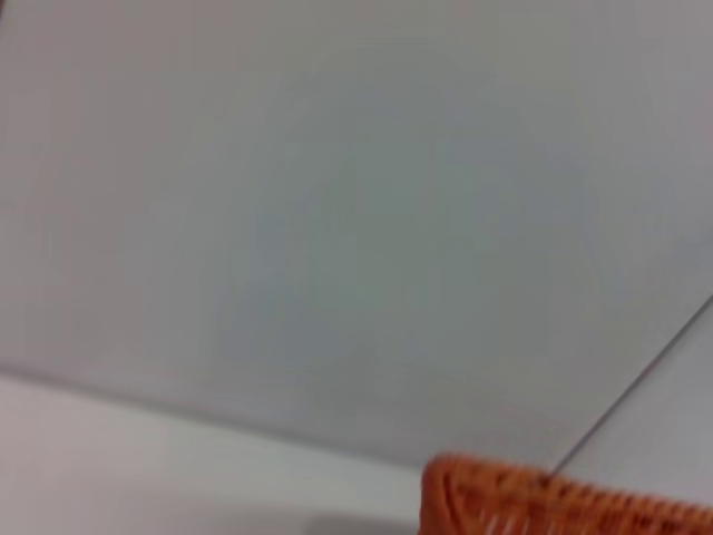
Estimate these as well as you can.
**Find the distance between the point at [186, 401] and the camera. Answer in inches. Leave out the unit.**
14.2

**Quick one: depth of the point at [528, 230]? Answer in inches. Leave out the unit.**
13.4

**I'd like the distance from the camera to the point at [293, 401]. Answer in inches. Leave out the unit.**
14.9

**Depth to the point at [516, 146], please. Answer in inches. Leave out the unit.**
12.3

